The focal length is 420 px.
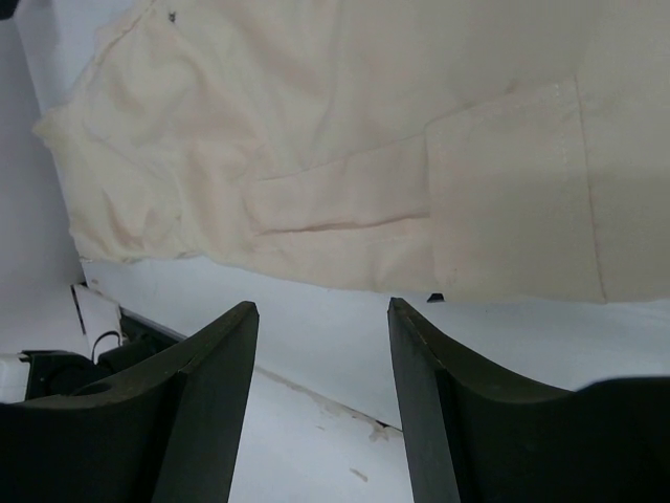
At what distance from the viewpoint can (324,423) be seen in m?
0.33

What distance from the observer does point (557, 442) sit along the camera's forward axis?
41 millimetres

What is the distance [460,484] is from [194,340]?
0.07m

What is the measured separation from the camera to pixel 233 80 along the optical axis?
0.28 m

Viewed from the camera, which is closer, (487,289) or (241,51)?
(487,289)

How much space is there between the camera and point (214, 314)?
408mm

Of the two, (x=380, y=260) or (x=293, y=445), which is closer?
(x=380, y=260)

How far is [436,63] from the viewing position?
19.6 centimetres

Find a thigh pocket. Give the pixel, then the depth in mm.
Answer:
[508,189], 189 mm

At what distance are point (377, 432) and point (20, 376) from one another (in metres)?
0.37

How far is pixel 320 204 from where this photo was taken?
0.25m

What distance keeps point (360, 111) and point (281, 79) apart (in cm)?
6.2

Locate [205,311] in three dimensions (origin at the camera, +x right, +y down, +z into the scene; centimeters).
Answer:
(-13.3, 5.8, 41.9)

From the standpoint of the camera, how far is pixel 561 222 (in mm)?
177

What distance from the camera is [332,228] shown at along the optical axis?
0.25 metres

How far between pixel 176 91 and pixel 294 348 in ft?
0.73

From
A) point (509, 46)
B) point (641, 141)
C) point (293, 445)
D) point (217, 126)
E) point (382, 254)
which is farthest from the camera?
point (293, 445)

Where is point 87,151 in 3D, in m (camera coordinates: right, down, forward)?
(-0.287, -0.118, 0.471)
